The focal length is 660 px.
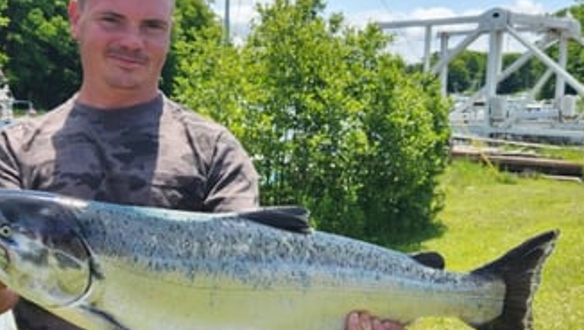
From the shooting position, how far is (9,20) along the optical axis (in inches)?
2526

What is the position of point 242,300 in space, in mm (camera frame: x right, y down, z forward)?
(-163, 449, 2155)

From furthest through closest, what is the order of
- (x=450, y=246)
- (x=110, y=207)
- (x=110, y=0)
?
(x=450, y=246)
(x=110, y=0)
(x=110, y=207)

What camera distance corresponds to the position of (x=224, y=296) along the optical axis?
6.99 feet

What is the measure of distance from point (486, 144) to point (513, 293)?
101ft

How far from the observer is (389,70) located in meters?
15.4

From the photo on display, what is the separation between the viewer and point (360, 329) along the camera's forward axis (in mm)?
2346

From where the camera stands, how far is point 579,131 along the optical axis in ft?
103

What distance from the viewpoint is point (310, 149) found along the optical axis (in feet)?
46.1

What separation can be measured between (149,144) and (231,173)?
0.34 meters

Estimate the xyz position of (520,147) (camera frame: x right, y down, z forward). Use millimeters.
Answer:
(10669, -764, 31060)

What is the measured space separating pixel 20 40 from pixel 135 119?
67.8 metres

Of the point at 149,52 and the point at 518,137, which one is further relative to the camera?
the point at 518,137

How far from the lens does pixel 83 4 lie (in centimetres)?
262

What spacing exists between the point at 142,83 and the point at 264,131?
448 inches

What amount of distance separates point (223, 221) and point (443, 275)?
0.93 metres

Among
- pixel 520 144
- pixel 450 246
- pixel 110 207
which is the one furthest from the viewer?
pixel 520 144

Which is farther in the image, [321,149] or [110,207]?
[321,149]

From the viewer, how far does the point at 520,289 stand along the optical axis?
273 cm

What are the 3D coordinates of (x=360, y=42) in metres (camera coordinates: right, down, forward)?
(1.59, -2.81, 15.43)

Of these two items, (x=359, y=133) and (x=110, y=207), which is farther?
(x=359, y=133)

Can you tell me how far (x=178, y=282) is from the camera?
208 cm

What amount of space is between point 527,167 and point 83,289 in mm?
25956
